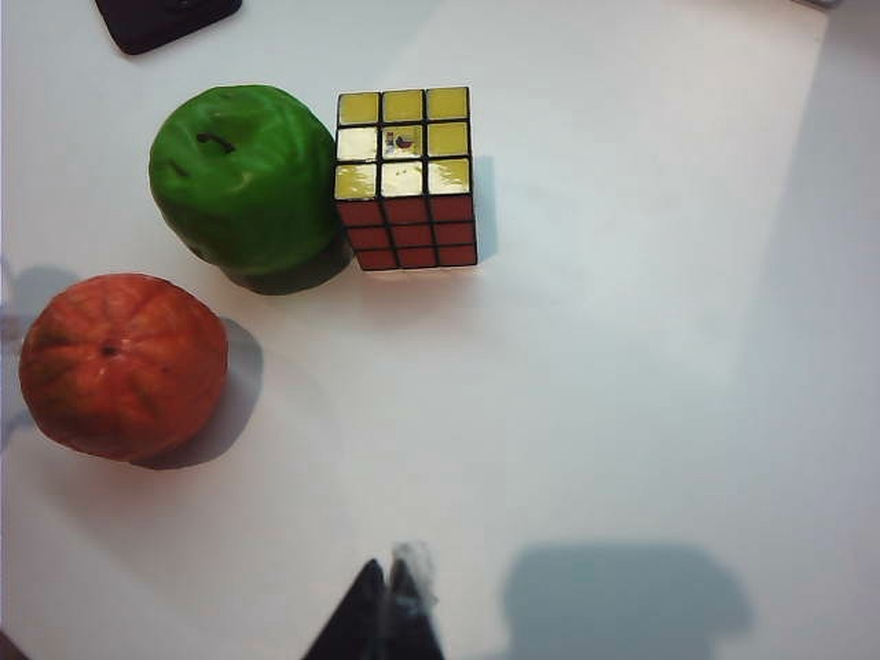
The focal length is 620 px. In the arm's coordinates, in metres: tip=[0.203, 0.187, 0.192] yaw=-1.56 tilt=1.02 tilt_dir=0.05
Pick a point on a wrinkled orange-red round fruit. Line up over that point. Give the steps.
Wrinkled orange-red round fruit: at (124, 354)
Going straight down, the gripper lands at: (456, 615)
Offset right in the image ≈ -0.114 m
Offset up in the image ≈ 0.080 m
Image right, in the arm's axes = (cos(yaw), sin(yaw)) = (cos(-1.56), sin(-1.56)) = (0.011, -1.000)
Image up, in the arm's axes = (-sin(yaw), cos(yaw)) = (1.000, 0.011)
Move = offset right * image right + offset up * image up = -0.114 * (0.011, -1.000) + 0.080 * (1.000, 0.011) = (0.079, 0.115) m
Target = tip + move = (0.203, 0.187) + (0.079, 0.115) = (0.282, 0.302) m
Distance to move = sqrt(0.079^2 + 0.115^2) = 0.140 m
Lined up before the move (within 0.02 m)? 0.140 >= 0.02, so no
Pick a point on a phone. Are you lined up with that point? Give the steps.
Phone: at (142, 26)
Going straight down, the gripper lands at: (456, 615)
Offset right in the image ≈ -0.189 m
Offset up in the image ≈ 0.312 m
Image right, in the arm's axes = (cos(yaw), sin(yaw)) = (cos(-1.56), sin(-1.56)) = (0.011, -1.000)
Image up, in the arm's axes = (-sin(yaw), cos(yaw)) = (1.000, 0.011)
Move = offset right * image right + offset up * image up = -0.189 * (0.011, -1.000) + 0.312 * (1.000, 0.011) = (0.310, 0.192) m
Target = tip + move = (0.203, 0.187) + (0.310, 0.192) = (0.513, 0.379) m
Distance to move = sqrt(0.310^2 + 0.192^2) = 0.365 m
Lined up (within 0.02 m)? 0.365 >= 0.02, so no
